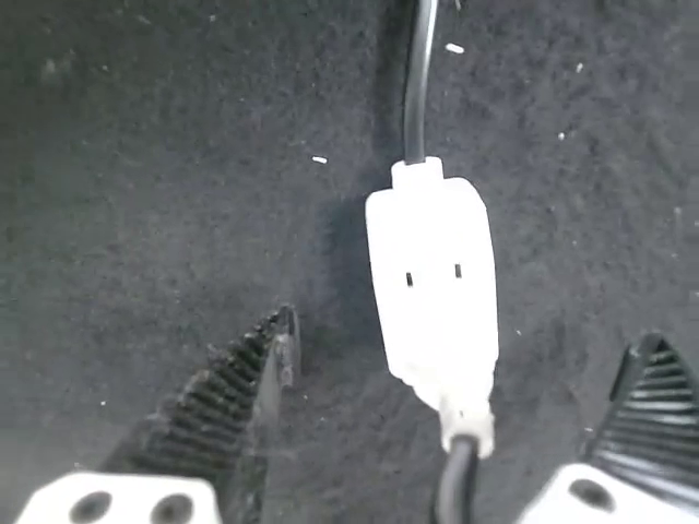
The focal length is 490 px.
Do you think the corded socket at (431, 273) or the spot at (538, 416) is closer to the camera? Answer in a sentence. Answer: In the depth comparison of the corded socket at (431, 273) and the spot at (538, 416), the closer one is the corded socket at (431, 273).
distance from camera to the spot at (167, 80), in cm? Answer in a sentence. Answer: The distance between the lens and the spot at (167, 80) is 11.3 centimetres.
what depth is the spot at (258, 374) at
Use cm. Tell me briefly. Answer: The depth of the spot at (258, 374) is 10.4 centimetres.
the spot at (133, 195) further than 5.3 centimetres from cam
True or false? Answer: true
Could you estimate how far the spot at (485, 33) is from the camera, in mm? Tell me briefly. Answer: The spot at (485, 33) sits 114 millimetres from the camera.
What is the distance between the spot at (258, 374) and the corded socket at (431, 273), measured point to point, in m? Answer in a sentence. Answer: The distance of the spot at (258, 374) from the corded socket at (431, 273) is about 0.046 metres.
